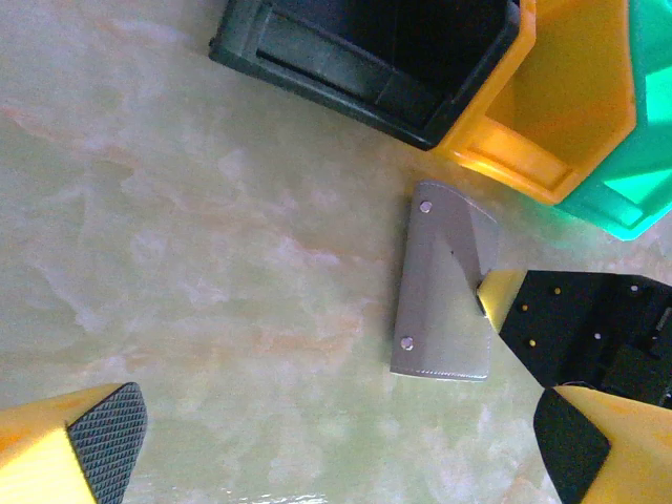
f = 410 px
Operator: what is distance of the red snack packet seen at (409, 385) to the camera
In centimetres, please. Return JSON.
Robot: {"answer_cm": null}
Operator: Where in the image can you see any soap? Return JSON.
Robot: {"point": null}
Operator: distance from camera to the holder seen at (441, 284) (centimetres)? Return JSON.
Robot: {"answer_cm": 22.8}
